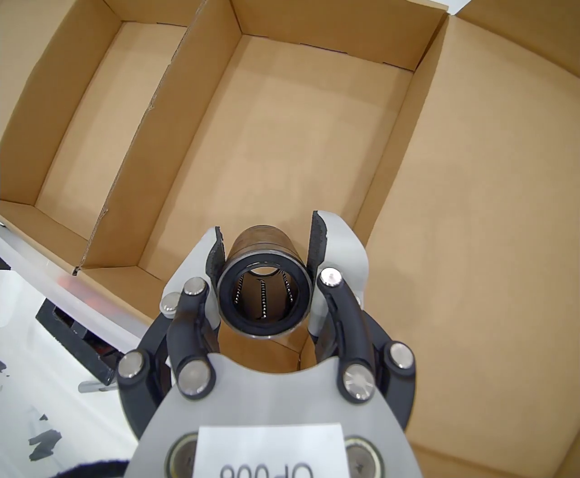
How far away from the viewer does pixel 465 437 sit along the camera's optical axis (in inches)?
5.07

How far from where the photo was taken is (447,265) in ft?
0.46

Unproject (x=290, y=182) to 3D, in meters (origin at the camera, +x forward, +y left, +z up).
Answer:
(0.229, -0.008, 0.050)

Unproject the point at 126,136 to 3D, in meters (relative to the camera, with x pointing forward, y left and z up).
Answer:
(0.276, 0.200, 0.120)

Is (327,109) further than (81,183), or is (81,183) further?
(81,183)

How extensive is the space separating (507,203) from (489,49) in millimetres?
119

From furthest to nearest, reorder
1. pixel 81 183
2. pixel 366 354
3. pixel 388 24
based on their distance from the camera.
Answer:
pixel 81 183 → pixel 388 24 → pixel 366 354

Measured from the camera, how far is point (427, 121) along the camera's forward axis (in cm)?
14.8

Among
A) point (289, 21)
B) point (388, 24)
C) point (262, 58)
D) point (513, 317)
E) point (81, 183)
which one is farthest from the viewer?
point (81, 183)

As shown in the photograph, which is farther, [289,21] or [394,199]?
[289,21]

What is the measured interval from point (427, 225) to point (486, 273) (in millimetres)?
51

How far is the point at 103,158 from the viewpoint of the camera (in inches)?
10.98

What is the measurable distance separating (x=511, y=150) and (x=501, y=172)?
19mm

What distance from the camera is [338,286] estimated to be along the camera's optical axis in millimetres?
81

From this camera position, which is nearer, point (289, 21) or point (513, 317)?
point (513, 317)

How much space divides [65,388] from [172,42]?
47.2cm

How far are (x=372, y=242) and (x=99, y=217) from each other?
8.97 inches

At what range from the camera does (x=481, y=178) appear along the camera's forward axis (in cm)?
14.2

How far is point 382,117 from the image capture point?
0.22m

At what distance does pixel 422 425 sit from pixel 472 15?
29.7cm

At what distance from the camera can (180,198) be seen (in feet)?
0.82

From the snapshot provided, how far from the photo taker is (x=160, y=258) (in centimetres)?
24.7

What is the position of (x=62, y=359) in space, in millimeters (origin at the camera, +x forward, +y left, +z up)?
(262, 281, -167)
